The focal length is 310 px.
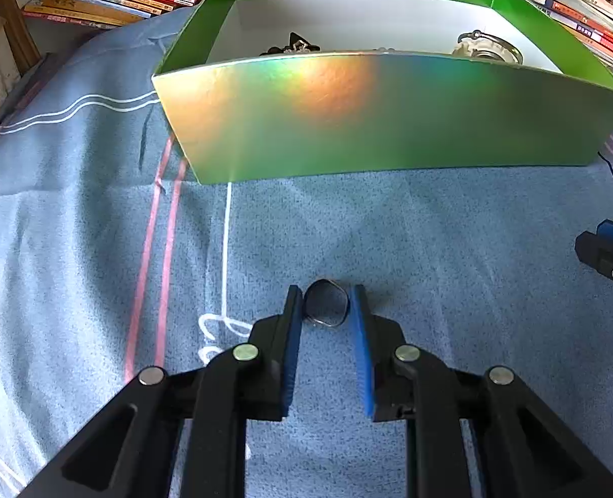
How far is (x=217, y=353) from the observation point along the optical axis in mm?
126

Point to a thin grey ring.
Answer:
[326,310]

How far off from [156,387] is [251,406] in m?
0.025

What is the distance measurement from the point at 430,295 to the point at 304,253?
6.2 centimetres

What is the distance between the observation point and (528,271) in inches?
5.17

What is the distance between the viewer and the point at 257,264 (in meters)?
0.144

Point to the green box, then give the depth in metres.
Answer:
[390, 122], 0.129 metres

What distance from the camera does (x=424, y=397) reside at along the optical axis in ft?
0.214

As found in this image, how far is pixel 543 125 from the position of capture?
0.414 ft

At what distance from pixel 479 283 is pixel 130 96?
29.6cm

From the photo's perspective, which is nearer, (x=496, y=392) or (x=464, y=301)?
(x=496, y=392)

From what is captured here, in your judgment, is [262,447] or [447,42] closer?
[262,447]

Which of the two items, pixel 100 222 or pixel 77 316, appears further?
pixel 100 222

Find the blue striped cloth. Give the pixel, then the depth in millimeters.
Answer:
(71, 207), 163 millimeters

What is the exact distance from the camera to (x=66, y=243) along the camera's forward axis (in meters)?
0.153

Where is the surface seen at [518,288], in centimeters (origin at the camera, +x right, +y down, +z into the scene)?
(10.5, 2.2, 12.8)

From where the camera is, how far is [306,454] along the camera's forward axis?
105 mm

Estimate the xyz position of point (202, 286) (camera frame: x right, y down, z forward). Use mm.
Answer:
(-49, 18, 140)

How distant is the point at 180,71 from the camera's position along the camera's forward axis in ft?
0.324

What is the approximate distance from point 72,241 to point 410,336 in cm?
19.5
